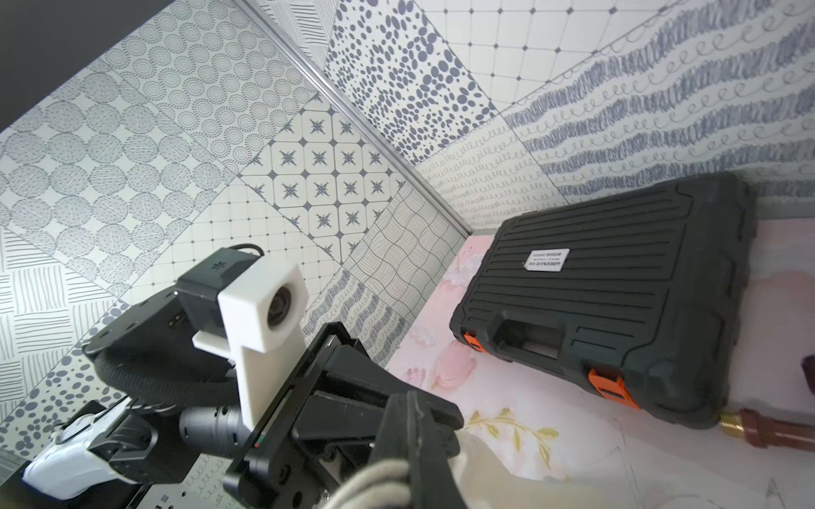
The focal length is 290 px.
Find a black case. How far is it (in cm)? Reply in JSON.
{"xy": [635, 315], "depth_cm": 30.9}
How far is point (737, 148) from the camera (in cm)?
33.6
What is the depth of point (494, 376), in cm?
50.0
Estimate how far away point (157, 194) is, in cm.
65.0
